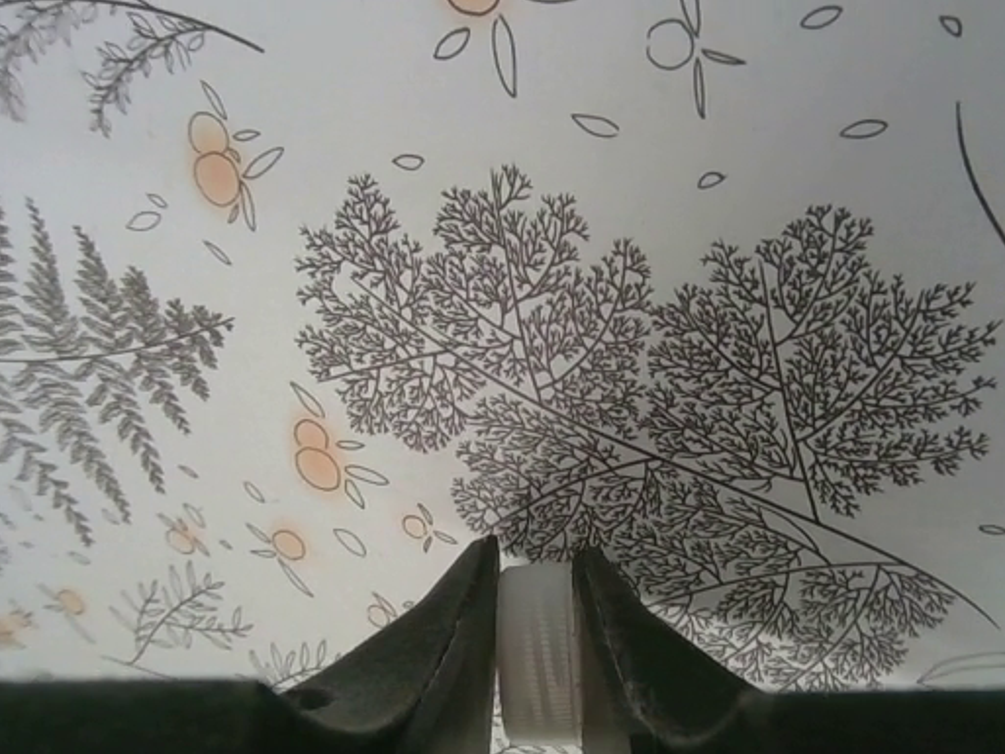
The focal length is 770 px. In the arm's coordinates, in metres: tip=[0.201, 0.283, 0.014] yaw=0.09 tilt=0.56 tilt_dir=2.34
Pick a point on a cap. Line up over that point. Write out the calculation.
Cap: pixel (541, 649)
Spot straight below the gripper: (535, 560)
Offset right in the image ≈ 0.007 m
Offset up in the image ≈ -0.009 m
Image right, in the arm's axes = (cos(yaw), sin(yaw)) = (cos(0.09), sin(0.09)) = (0.996, 0.090)
Image up, in the arm's axes = (-sin(yaw), cos(yaw)) = (-0.090, 0.996)
Move = offset right · image right + offset up · image up = 0.007 · (0.996, 0.090) + (-0.009) · (-0.090, 0.996) = (0.008, -0.008) m
Goal = tip + move = (0.201, 0.283) + (0.008, -0.008) = (0.209, 0.275) m
Distance to move = √(0.008² + (-0.008)²) = 0.011 m
Lined up before the move (within 0.02 m)? 0.011 < 0.02, so yes
